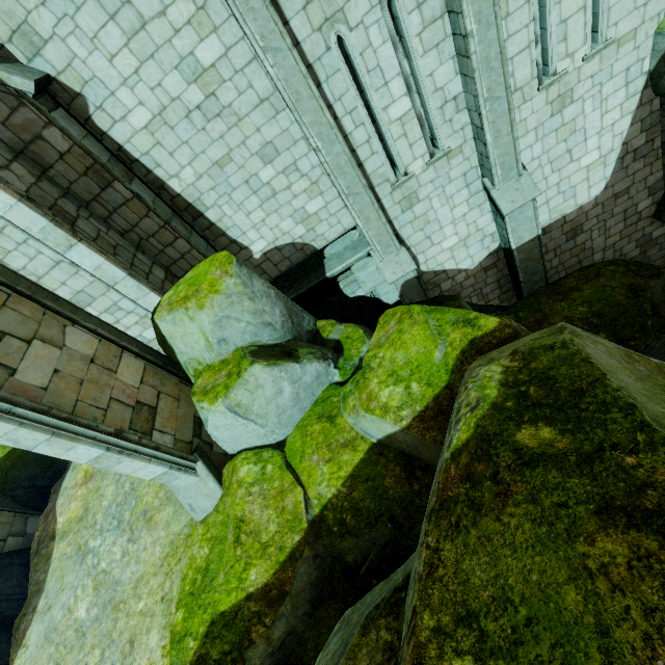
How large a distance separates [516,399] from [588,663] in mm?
1747

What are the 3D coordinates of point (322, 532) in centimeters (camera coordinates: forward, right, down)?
(489, -15, 294)

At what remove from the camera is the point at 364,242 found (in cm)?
895

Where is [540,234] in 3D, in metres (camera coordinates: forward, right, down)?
(8.44, 5.29, -2.49)

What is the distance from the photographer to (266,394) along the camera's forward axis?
222 inches

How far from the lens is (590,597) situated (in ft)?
6.84

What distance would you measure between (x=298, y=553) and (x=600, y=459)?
400 cm

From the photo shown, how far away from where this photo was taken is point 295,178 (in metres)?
8.12

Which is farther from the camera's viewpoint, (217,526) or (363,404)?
(217,526)

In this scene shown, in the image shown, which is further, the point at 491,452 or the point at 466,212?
the point at 466,212

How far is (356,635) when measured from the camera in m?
3.06

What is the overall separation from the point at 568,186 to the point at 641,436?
8.45 metres

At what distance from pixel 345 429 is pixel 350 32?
6.77 meters

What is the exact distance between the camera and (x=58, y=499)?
362 inches

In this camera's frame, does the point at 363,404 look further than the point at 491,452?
Yes

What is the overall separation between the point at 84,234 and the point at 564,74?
10123mm

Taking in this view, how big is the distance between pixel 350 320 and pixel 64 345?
24.7ft

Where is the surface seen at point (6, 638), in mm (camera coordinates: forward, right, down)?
(7199, -7053, 6626)

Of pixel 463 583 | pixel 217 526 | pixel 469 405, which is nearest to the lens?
pixel 463 583

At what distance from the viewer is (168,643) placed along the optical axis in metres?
5.32

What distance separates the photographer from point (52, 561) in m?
7.90

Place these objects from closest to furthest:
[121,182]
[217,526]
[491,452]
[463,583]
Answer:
[463,583], [491,452], [217,526], [121,182]

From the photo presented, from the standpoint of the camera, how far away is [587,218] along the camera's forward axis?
9.22m
